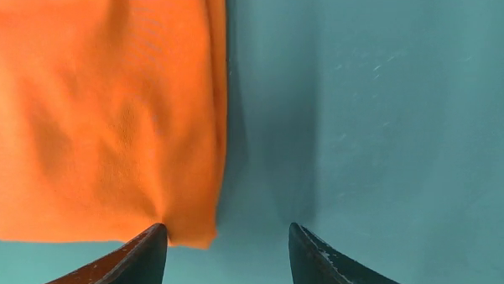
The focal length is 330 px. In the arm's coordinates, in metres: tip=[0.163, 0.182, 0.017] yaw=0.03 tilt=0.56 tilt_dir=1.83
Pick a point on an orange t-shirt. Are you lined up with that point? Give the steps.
Orange t-shirt: at (96, 77)
Where the gripper would land: (229, 223)
Offset right in the picture ≈ -0.043 m
Offset up in the picture ≈ 0.065 m
Picture right, in the arm's axes = (cos(yaw), sin(yaw)) = (cos(0.03), sin(0.03)) = (1.000, 0.030)
Picture up, in the arm's axes = (-sin(yaw), cos(yaw)) = (-0.030, 1.000)
Move = offset right * picture right + offset up * picture up = -0.043 * (1.000, 0.030) + 0.065 * (-0.030, 1.000) = (-0.045, 0.064) m
Target = tip + move = (0.163, 0.182) + (-0.045, 0.064) = (0.118, 0.246) m
Length of the move = sqrt((-0.045)^2 + 0.064^2) = 0.078 m
Lined up (within 0.02 m)? 0.078 >= 0.02, so no
